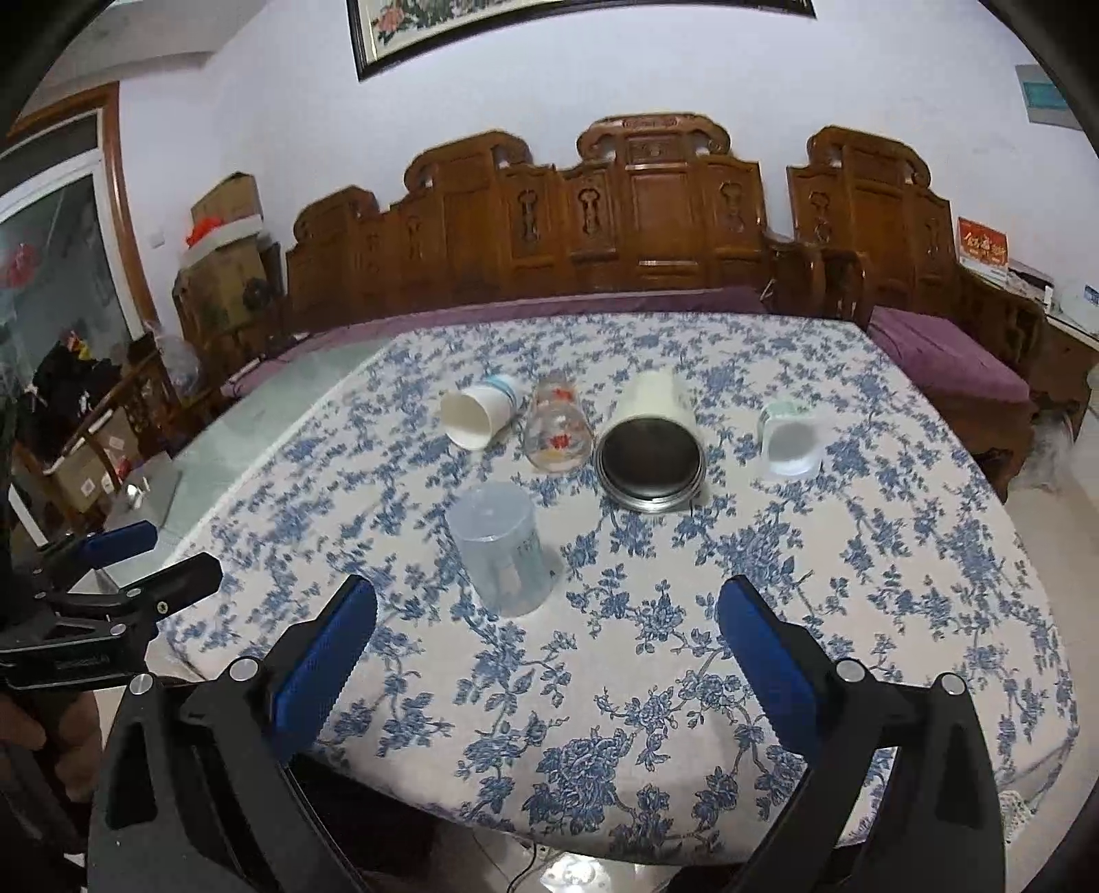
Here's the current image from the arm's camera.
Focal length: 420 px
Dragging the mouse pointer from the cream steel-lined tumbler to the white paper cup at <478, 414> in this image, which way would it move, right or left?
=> left
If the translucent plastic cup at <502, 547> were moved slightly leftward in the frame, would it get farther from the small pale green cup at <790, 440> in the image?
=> yes
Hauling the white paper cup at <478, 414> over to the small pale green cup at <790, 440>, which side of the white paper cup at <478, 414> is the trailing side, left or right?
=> left
